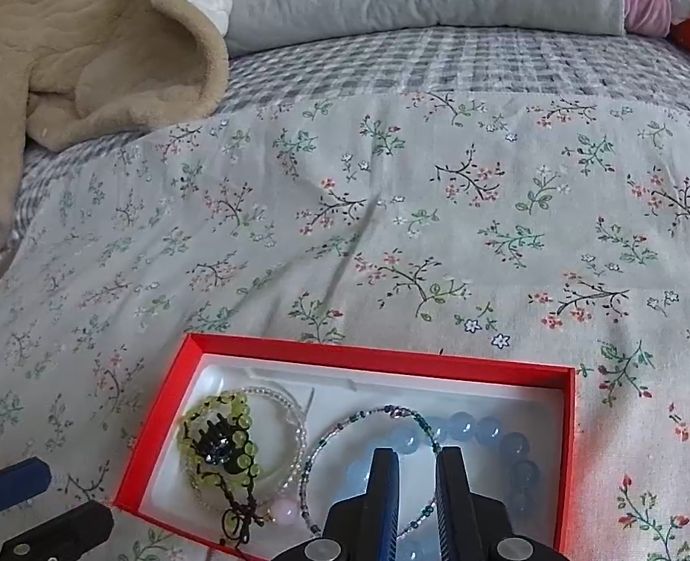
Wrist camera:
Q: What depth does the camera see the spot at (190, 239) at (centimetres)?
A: 41.1 cm
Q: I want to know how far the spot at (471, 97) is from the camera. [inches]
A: 14.4 in
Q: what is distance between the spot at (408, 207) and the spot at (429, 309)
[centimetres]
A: 11.9 cm
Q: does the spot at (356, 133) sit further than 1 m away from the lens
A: nope
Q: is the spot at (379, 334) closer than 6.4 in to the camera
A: nope
